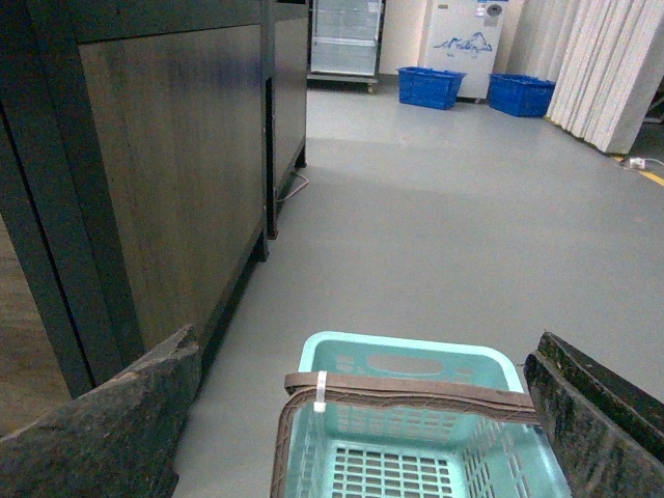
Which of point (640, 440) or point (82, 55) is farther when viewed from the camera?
point (82, 55)

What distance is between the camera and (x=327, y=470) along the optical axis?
613mm

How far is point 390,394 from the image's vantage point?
0.425 m

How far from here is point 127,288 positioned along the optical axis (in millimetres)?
411

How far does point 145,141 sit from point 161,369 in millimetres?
427

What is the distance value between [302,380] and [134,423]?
0.364 m

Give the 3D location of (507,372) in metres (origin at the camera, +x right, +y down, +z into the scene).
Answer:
(0.243, 0.163, 0.569)

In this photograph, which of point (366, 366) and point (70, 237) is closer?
point (70, 237)

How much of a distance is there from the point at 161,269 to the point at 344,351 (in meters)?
0.280

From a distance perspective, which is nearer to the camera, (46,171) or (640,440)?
(640,440)

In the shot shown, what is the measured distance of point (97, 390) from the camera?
70mm

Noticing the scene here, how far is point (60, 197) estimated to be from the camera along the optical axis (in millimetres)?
324

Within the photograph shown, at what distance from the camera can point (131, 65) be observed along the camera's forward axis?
0.399 m

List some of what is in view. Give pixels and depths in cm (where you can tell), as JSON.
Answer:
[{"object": "basket", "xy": [405, 358]}, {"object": "dark wooden cabinet", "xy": [177, 167], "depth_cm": 55.0}]

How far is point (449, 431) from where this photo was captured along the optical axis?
2.017 ft

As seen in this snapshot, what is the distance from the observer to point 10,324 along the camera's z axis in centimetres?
41.5

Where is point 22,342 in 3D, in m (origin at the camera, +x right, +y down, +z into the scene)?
(-0.322, 0.091, 0.426)

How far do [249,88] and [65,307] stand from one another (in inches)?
24.84
